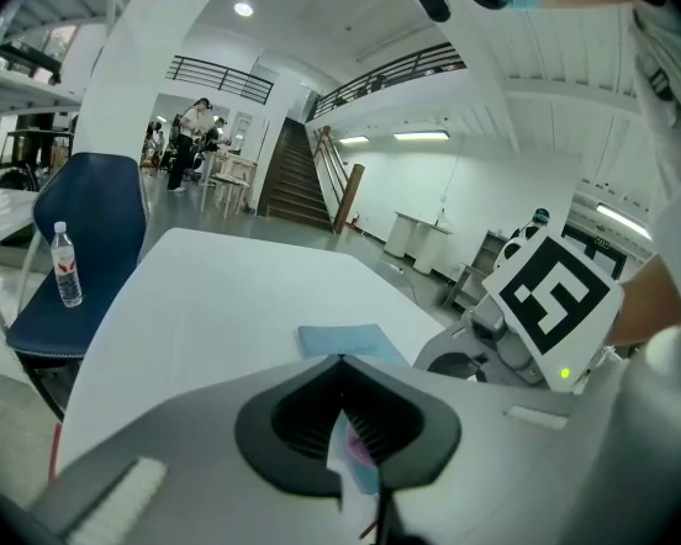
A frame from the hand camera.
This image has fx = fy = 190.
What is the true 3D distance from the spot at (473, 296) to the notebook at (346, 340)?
2.65 m

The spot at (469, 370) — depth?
0.14 m

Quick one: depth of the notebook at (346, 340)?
0.26 m

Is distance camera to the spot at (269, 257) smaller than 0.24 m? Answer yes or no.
No

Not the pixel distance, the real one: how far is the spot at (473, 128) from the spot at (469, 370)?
3.55 m

